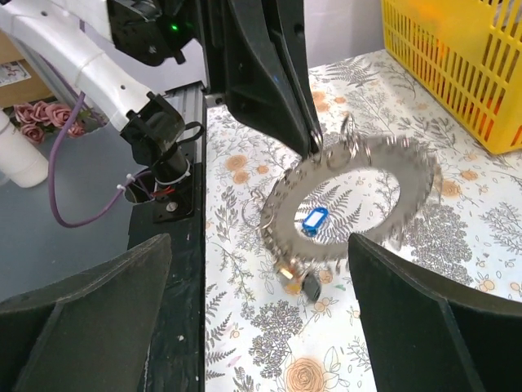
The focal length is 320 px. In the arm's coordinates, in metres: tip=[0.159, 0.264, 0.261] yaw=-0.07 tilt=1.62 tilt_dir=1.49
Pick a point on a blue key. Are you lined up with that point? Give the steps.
Blue key: pixel (312, 222)
Where the gripper would land if lowered vertically: (311, 379)
Error right in the picture ≈ 0.023 m
Error up in the picture ≈ 0.189 m
Picture right, in the arm's axes = (cos(yaw), sin(yaw)) = (cos(-0.07), sin(-0.07)) = (0.998, -0.070)
Picture up, in the arm's axes = (-sin(yaw), cos(yaw)) = (0.070, 0.998)
Move = error right · picture right + error up · picture up = 0.023 · (0.998, -0.070) + 0.189 · (0.070, 0.998) = (0.036, 0.187) m
Goal = tip + move = (0.159, 0.264) + (0.036, 0.187) = (0.195, 0.451) m
Length of the move = √(0.036² + 0.187²) = 0.190 m
Lined up (within 0.02 m)? 0.190 ≥ 0.02, so no
